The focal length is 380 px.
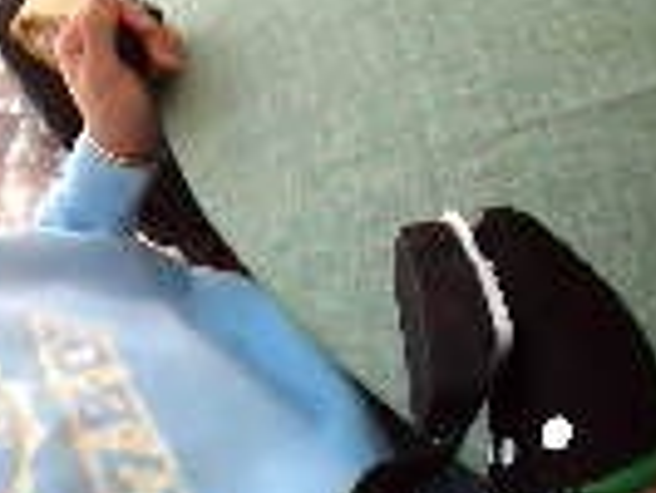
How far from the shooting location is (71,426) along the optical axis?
5.12 inches

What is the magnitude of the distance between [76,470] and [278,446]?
95 millimetres

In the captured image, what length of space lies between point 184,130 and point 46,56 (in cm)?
48.6

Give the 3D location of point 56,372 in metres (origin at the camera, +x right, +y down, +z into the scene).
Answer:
(-0.128, 0.062, 0.147)

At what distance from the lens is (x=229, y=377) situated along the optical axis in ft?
0.646

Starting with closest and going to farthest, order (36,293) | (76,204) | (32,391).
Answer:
(32,391), (36,293), (76,204)

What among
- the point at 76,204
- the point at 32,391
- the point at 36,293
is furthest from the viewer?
the point at 76,204

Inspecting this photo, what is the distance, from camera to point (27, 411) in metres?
0.124

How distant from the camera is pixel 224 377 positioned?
0.641 feet

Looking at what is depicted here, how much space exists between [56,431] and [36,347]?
0.052 metres

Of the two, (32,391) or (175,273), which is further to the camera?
(175,273)

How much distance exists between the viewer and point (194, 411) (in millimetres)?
168

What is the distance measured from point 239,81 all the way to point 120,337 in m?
0.176

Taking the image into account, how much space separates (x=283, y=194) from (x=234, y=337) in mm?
103

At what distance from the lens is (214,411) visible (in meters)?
0.173

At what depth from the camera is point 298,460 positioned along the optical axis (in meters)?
0.169

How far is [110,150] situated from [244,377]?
0.204 meters

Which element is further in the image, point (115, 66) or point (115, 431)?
point (115, 66)

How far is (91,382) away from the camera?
153 millimetres

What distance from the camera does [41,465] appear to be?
11.0 centimetres

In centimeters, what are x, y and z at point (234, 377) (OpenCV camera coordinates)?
(-4.9, 7.3, 19.9)

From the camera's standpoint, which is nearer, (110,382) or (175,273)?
(110,382)

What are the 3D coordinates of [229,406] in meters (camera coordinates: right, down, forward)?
(-0.047, 0.082, 0.180)
